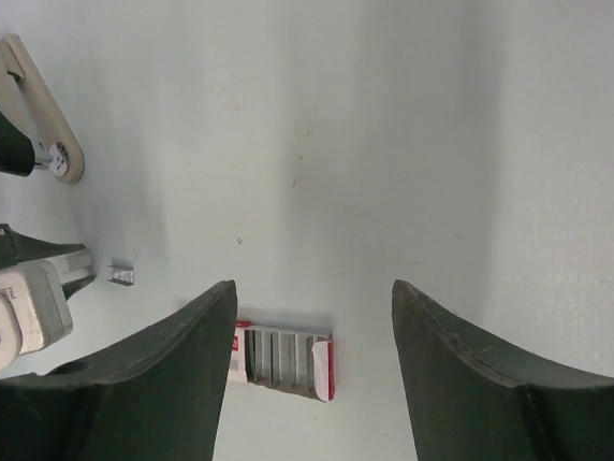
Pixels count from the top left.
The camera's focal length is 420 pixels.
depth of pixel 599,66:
0.183 m
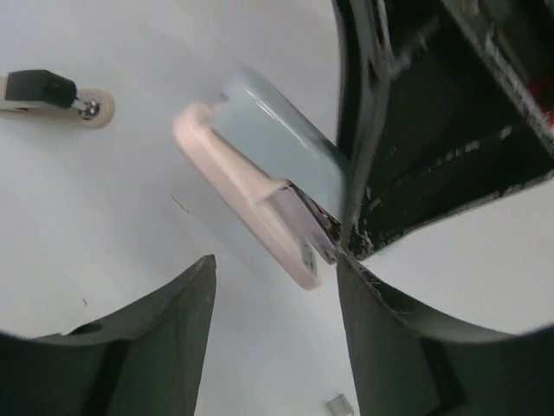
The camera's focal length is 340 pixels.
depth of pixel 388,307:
0.085 m
